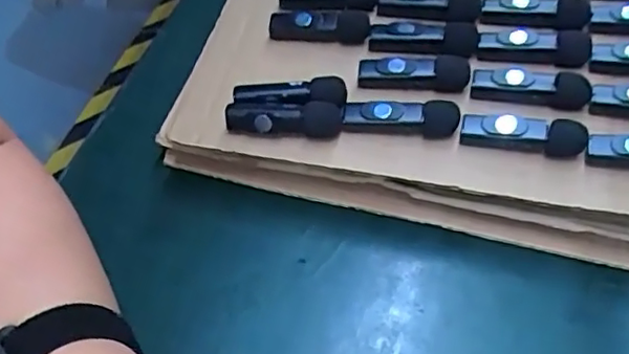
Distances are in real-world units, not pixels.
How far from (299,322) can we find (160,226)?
0.343 feet

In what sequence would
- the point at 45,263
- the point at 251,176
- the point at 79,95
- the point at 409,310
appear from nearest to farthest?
1. the point at 45,263
2. the point at 409,310
3. the point at 251,176
4. the point at 79,95

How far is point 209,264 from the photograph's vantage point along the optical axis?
361mm

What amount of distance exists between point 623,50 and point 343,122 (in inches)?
6.57

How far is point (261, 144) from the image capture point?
356 mm

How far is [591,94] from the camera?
0.346 m

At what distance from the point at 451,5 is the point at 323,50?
0.086 meters

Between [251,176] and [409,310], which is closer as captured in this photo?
[409,310]

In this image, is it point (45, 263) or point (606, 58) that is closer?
point (45, 263)

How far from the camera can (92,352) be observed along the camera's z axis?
0.258m

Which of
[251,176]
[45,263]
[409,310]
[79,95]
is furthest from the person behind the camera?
[79,95]

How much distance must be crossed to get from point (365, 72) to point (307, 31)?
5.1 cm

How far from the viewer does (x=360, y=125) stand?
353 mm

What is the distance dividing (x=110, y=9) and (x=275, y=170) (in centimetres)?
135.3

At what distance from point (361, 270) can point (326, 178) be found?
0.058m

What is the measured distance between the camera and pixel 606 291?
34.1 cm

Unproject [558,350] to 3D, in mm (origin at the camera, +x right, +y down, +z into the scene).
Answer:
(126, 90, 325)

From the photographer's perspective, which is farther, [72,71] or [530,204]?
[72,71]

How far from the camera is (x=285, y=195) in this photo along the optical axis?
39.0 centimetres

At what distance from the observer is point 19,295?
11.49 inches

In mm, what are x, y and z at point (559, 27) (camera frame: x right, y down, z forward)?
(148, -91, 380)

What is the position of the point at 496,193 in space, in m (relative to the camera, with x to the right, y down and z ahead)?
(0.095, 0.009, 0.329)

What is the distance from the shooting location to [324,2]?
0.412 metres
